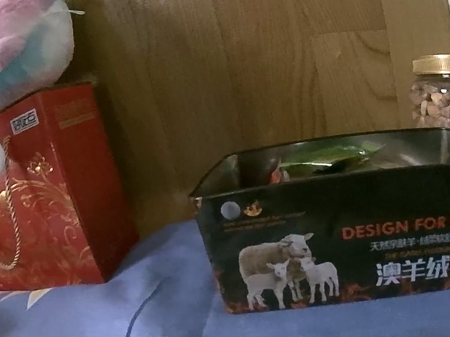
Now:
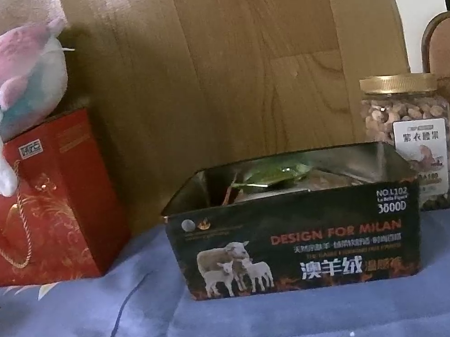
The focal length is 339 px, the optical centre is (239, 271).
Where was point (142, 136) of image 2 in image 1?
[157, 119]
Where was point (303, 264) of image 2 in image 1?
[380, 266]
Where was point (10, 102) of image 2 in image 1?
[3, 64]
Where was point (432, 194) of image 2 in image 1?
out of view
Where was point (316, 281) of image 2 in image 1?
[391, 288]
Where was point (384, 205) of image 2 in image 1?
out of view
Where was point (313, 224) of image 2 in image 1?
[397, 213]
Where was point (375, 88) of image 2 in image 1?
[431, 68]
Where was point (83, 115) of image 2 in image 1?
[89, 91]
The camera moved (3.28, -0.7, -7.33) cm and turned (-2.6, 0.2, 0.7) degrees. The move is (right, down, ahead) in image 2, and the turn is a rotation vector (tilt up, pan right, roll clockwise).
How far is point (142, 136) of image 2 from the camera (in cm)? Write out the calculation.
In image 1: (157, 119)
Lens distortion: too large to triangulate
Depth ~ 42.0 cm
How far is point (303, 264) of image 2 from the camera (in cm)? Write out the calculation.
In image 1: (380, 266)
Lens distortion: too large to triangulate
Depth ~ 26.7 cm
